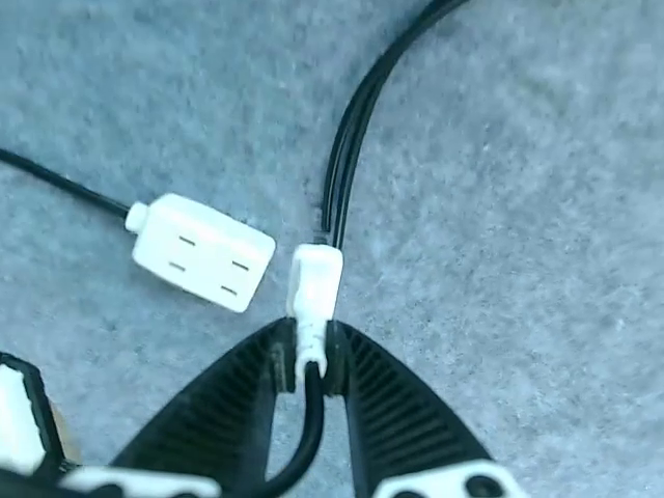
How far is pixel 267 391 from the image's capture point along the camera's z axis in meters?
0.11

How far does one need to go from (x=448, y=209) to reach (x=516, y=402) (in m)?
0.10

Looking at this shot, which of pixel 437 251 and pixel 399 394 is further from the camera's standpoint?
pixel 437 251

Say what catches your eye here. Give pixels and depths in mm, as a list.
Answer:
- white two-prong plug (313, 285): 138 mm
- loose white outlet socket (199, 252): 183 mm
- grey desk (540, 260): 201 mm

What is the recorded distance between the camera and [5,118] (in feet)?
0.60

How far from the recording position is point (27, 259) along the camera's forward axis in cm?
20.2

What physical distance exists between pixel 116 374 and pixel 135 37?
0.15 m

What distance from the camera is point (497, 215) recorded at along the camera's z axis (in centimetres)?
19.4

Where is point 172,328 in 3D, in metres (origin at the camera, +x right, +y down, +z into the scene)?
(-0.078, 0.036, 0.213)

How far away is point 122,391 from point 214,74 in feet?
0.50

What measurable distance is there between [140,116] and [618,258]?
0.20 metres

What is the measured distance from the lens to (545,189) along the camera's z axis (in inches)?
7.50

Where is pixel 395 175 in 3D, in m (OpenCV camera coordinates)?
(0.021, -0.030, 0.189)

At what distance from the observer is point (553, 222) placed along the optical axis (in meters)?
0.20

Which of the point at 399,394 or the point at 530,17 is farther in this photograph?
the point at 530,17

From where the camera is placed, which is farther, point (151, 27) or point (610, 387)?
point (610, 387)

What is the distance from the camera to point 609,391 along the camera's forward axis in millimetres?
223

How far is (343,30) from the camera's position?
172 mm
